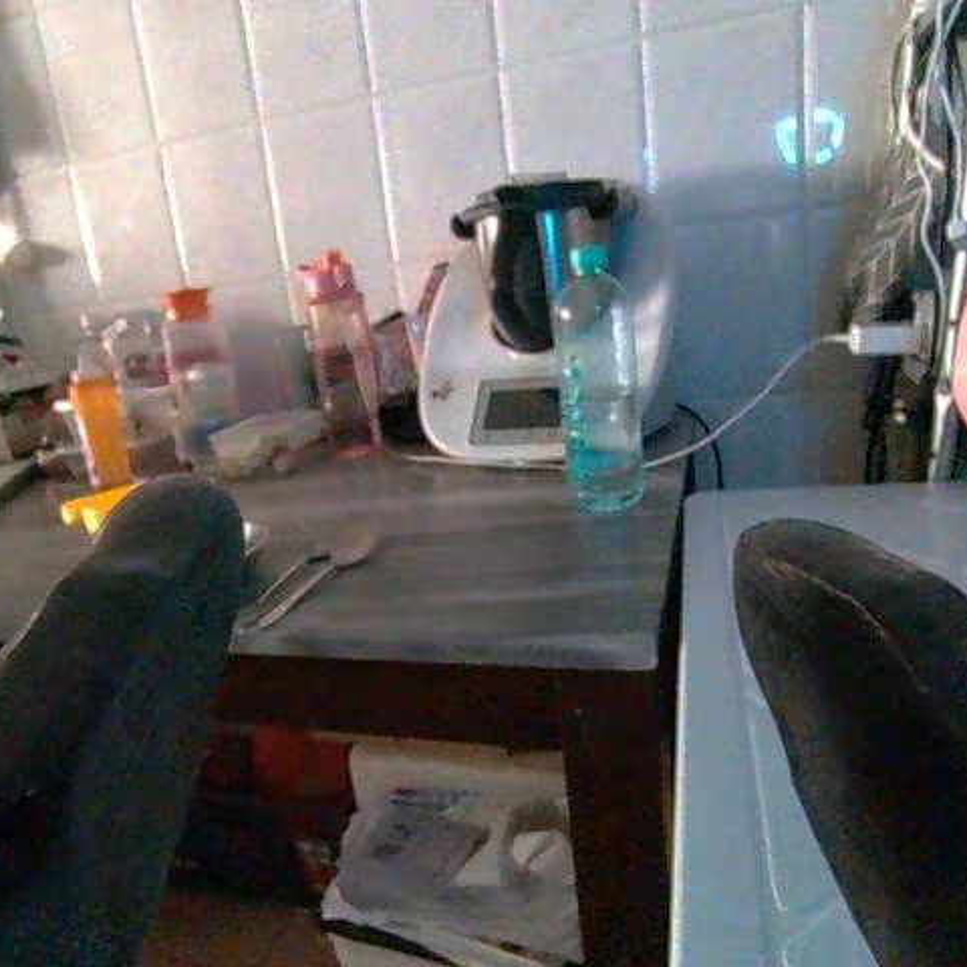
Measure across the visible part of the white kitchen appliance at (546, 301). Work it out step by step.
Actual size ≈ 28.4 cm
Opposite edges: (546, 182), (546, 458)
Apparent size = 458 - 182 = 276 px
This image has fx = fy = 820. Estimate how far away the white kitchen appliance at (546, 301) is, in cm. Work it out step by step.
Distance from the camera = focal length * actual size / apparent size = 820 * 28.4 / 276 = 84.4 cm
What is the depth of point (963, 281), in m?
0.626
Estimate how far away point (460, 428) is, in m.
0.886
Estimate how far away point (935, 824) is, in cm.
6.4
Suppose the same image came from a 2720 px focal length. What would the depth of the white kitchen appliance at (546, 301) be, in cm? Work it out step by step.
Distance from the camera = focal length * actual size / apparent size = 2720 * 28.4 / 276 = 279.9 cm
